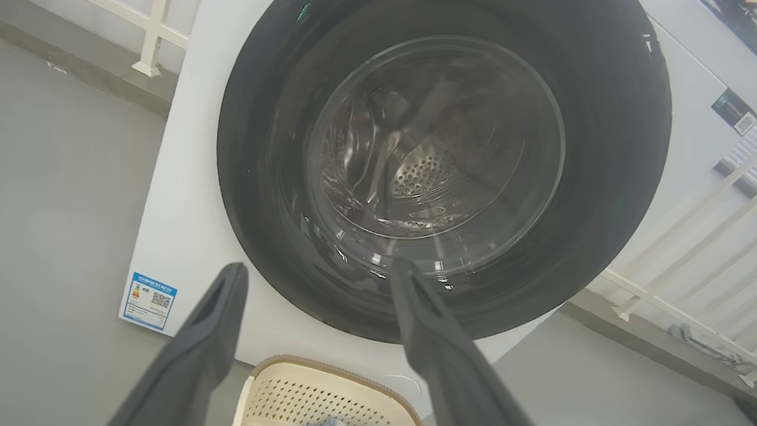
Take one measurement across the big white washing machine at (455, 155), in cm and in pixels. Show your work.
Actual size ≈ 57.9 cm
Edge pixels: (179, 79), (662, 213)
Apparent size = √((662 - 179)² + (213 - 79)²) = 501 px
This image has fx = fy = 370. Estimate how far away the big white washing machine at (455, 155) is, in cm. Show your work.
Depth = focal length × actual size / apparent size = 370 × 57.9 / 501 = 42.8 cm
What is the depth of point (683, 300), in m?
1.480
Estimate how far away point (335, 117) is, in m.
0.412
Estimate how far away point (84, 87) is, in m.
1.061
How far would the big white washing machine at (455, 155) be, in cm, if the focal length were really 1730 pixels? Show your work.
Depth = focal length × actual size / apparent size = 1730 × 57.9 / 501 = 199.9 cm
